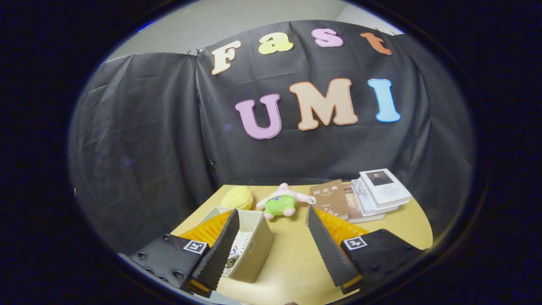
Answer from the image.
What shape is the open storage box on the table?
The open storage box is rectangular.
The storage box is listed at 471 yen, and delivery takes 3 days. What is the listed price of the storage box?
471 yen
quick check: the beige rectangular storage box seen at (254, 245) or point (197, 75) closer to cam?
The beige rectangular storage box seen at (254, 245).
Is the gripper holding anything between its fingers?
No, the gripper's fingers are open and not holding anything.
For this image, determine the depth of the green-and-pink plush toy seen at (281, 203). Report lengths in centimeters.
53.3 cm.
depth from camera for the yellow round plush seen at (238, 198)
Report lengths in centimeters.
63.3 cm.
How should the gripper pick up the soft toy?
Squeeze it gently around its body.
